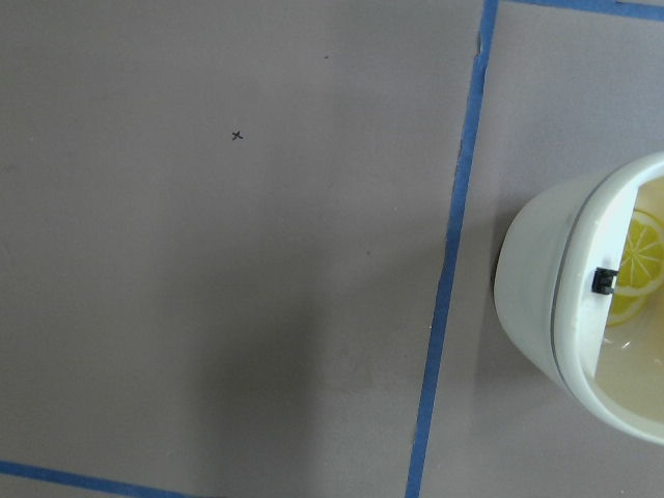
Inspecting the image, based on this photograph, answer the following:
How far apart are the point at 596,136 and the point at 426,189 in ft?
0.41

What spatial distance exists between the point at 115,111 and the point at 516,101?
0.29 meters

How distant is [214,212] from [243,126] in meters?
0.07

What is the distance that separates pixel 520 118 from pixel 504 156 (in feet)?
0.09

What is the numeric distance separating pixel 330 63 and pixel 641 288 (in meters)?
0.27

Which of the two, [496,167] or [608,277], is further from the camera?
[496,167]

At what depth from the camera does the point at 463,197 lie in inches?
13.63

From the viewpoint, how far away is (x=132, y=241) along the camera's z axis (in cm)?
36.0

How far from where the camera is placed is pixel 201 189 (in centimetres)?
35.6

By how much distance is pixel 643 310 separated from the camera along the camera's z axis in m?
0.34

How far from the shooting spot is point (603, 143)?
0.34 metres

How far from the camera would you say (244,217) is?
1.165ft

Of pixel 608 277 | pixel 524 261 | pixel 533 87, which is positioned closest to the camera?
pixel 608 277

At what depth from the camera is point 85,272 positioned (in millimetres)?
363

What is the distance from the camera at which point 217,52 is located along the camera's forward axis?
13.85 inches

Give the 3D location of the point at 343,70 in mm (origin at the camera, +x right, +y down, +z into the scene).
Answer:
(8, -128, 347)

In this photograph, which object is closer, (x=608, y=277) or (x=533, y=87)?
(x=608, y=277)

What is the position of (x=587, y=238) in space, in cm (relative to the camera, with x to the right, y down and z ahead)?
(11.3, -0.4, 21.3)

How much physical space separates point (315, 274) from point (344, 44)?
16.8 cm

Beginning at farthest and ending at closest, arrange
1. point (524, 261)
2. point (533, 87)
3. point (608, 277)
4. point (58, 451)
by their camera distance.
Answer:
point (58, 451) > point (533, 87) > point (524, 261) > point (608, 277)

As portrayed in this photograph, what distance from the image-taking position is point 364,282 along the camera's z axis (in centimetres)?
35.2

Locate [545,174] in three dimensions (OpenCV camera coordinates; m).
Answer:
(0.151, -0.052, 0.343)

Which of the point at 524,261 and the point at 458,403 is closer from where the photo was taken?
the point at 524,261
